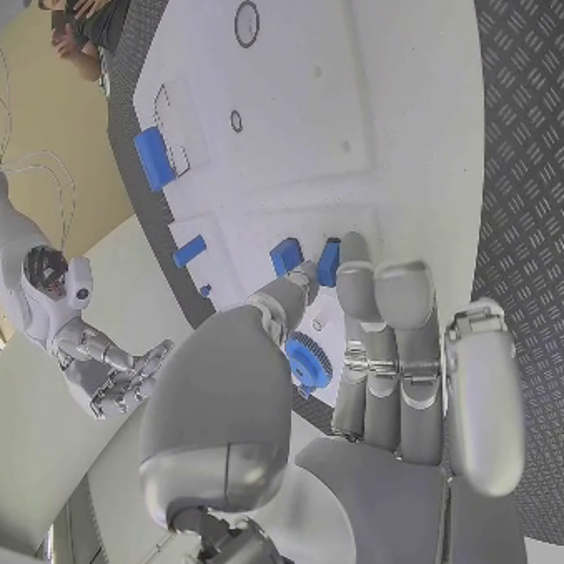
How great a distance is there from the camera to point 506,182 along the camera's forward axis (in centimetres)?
6.4

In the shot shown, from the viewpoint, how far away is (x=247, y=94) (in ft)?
0.422

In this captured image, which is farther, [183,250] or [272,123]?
[183,250]

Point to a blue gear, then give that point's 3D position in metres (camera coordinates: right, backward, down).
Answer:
(310,361), at (0.026, -0.210, 0.061)

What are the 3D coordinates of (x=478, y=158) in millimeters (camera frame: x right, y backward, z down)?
(77, -65, -44)

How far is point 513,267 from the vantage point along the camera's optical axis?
73 mm

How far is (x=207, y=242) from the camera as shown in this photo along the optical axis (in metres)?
0.258

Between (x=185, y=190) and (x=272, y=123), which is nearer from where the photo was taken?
(x=272, y=123)

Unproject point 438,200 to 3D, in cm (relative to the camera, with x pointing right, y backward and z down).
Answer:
(6.9, -8.4, -3.2)

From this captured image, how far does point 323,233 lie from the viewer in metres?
0.136

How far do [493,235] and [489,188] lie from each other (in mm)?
19

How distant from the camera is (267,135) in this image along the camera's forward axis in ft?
0.437

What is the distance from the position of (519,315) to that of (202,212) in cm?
29.5

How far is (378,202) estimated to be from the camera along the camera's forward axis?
0.345 ft

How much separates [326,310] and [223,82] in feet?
0.514

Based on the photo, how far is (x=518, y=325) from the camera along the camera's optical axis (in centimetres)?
7.9

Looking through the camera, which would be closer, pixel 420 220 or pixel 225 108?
pixel 420 220
